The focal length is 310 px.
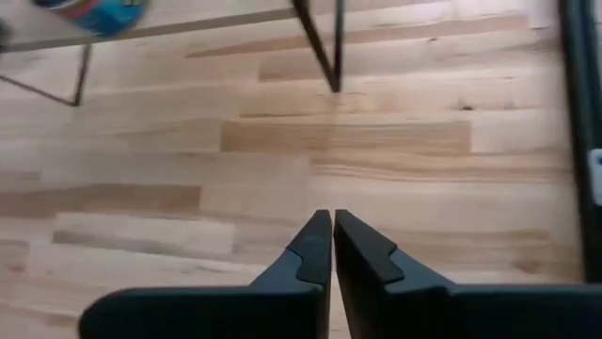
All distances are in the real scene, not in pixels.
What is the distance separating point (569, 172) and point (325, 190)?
0.237 m

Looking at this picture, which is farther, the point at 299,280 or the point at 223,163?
the point at 223,163

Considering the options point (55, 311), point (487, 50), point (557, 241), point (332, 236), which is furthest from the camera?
point (55, 311)

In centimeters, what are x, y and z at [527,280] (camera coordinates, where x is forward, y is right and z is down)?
(28.1, 20.5, 10.3)

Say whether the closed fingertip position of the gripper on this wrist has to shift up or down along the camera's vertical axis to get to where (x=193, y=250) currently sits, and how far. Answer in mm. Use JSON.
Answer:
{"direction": "down", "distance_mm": 80}

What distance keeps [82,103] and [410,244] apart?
1.667ft

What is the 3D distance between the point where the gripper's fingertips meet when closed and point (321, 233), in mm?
26

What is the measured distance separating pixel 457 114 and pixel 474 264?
0.154m

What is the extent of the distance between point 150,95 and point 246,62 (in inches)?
5.98

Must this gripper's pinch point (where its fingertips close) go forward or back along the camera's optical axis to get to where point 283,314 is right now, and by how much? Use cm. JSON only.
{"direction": "back", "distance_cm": 7.4}

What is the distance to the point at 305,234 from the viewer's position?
0.272 ft

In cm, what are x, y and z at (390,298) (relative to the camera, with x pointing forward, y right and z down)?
(5.4, 1.5, 2.3)

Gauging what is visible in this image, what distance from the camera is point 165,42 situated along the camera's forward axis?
443 millimetres

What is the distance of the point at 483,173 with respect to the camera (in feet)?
1.007

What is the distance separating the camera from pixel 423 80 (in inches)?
13.35

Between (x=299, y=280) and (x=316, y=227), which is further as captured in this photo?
(x=316, y=227)

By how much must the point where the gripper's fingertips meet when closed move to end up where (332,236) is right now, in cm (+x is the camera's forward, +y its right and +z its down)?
(-2.4, -0.3, 0.0)

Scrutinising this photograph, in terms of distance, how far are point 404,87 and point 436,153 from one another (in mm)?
84

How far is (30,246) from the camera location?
17.10 inches

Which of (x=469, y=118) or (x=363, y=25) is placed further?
(x=363, y=25)

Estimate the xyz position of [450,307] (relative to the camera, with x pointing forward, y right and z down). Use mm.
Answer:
(35, 17, 16)

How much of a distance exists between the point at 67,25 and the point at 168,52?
0.537 feet

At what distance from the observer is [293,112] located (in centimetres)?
37.1

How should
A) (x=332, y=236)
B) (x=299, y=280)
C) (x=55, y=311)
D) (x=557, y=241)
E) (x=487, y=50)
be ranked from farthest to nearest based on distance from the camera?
(x=55, y=311) > (x=487, y=50) > (x=557, y=241) > (x=332, y=236) > (x=299, y=280)

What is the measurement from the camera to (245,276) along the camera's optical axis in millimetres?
347

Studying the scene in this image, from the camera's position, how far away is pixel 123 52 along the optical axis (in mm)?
460

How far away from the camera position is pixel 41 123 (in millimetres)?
475
